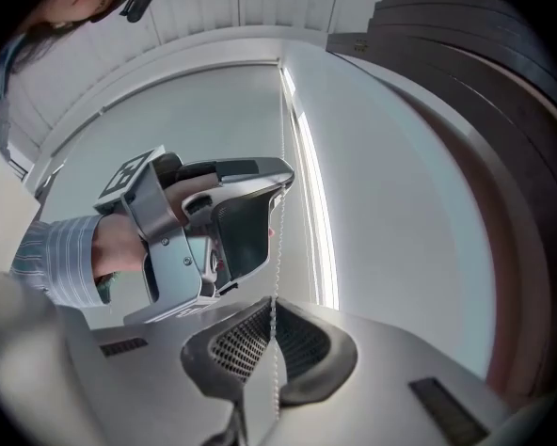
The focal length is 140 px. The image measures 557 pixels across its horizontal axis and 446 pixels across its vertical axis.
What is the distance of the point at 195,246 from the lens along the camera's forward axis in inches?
4.21

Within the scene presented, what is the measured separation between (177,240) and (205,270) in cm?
3.6

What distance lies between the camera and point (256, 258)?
0.14 meters

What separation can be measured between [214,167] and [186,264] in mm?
89

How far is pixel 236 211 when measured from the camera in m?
0.14

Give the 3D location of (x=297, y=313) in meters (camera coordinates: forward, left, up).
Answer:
(0.064, -0.010, -0.045)

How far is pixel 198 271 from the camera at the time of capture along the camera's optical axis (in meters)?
0.10

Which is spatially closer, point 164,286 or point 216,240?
point 164,286

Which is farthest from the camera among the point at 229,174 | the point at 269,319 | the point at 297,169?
the point at 297,169

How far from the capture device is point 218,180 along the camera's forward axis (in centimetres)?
11.9

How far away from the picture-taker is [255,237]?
0.471 ft

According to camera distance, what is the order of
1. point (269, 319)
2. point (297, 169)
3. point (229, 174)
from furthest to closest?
point (297, 169) > point (229, 174) > point (269, 319)

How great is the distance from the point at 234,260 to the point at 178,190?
8.8cm

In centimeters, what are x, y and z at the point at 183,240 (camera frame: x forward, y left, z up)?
(10.5, 7.8, -1.4)

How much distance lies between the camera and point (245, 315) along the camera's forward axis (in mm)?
62

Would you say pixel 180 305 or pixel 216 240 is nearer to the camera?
pixel 180 305

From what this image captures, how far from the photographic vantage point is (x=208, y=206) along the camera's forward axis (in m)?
0.12

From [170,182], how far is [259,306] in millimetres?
142

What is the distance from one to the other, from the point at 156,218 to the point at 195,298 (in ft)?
0.24

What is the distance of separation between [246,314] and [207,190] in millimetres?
103

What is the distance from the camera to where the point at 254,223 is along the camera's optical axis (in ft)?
0.47

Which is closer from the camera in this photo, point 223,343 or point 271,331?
point 223,343

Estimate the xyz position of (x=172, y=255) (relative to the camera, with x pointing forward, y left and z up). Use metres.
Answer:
(0.100, 0.088, -0.027)
